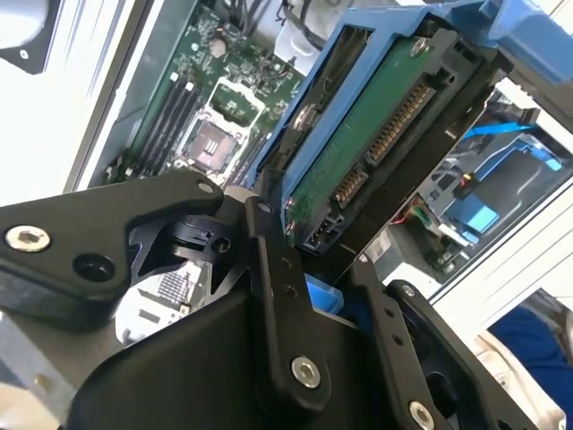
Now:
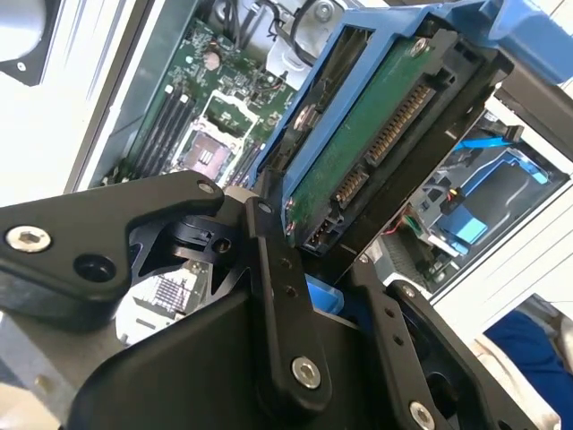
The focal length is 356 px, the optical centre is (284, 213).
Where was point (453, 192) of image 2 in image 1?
[467, 177]
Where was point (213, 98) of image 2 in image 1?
[219, 85]
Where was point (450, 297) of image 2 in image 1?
[460, 288]
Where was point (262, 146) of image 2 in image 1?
[268, 136]
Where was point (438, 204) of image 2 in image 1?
[450, 191]
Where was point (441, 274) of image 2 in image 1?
[451, 265]
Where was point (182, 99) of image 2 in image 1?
[187, 87]
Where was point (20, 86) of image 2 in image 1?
[22, 74]
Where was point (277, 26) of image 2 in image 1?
[285, 10]
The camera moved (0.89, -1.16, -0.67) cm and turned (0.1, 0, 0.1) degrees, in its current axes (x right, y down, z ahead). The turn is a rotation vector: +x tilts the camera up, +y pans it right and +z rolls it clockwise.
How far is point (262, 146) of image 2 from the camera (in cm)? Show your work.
Match in image 1: (268, 136)
Lens distortion: small
Corrected for the turn = (268, 136) rotated by (-0.1, 0, -0.1) degrees = (268, 137)
Disparity in y = 137 − 146 = -9 px, too small to triangulate
Depth by eye ≈ 47.6 cm
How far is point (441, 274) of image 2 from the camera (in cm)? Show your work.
Match in image 1: (451, 265)
Lens distortion: small
Corrected for the turn = (451, 265) rotated by (-0.1, 0, -0.1) degrees = (451, 265)
Disparity in x = 451 − 441 = 10 px
Pixels from centre = 451 − 284 = 167 px
Depth = (focal length × move right − pixels from centre × move ahead) / disparity = (356 × 0.89 − 167 × (-0.67)) / 10 = (316.84 − (-111.89)) / 10 = 428.73 / 10 = 42.9 cm
